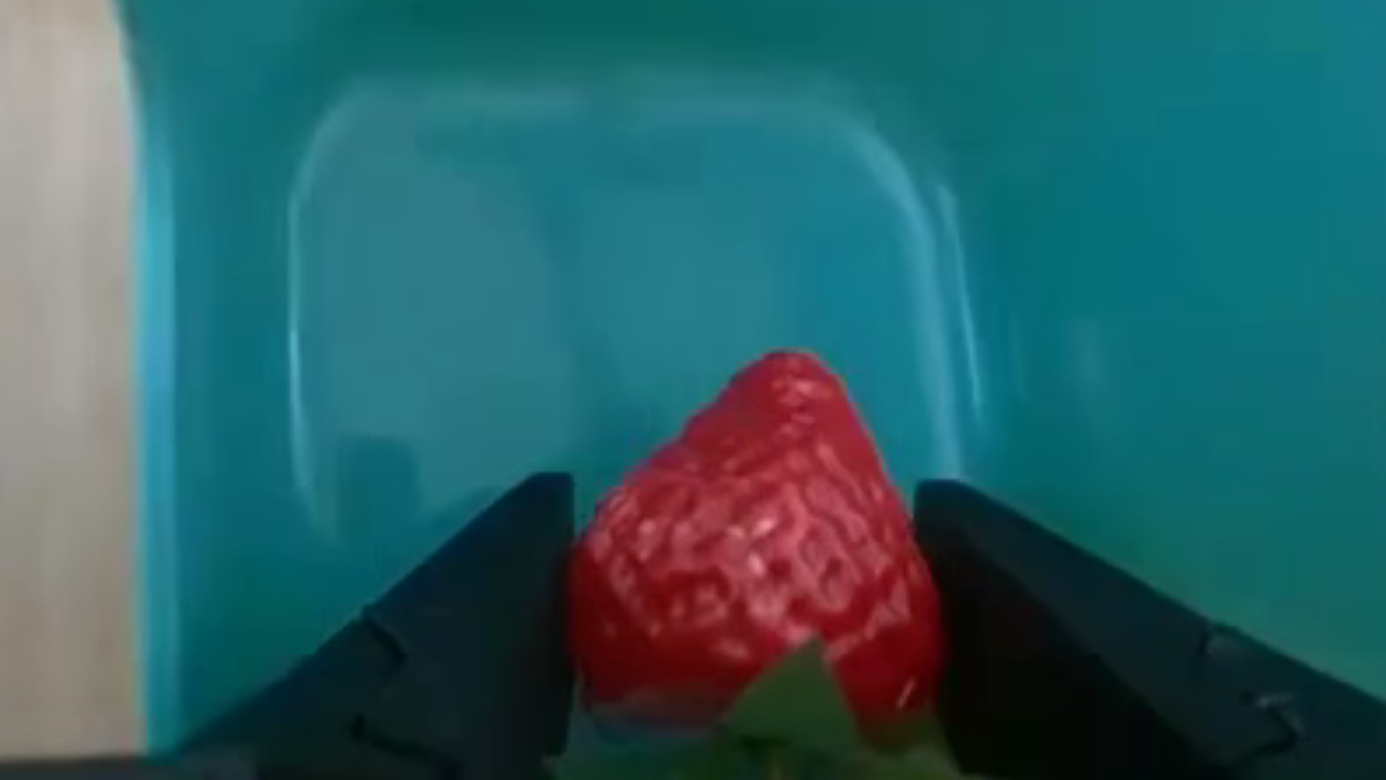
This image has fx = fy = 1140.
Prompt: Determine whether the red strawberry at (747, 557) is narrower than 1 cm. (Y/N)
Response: N

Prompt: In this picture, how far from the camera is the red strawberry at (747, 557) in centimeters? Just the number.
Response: 8.3

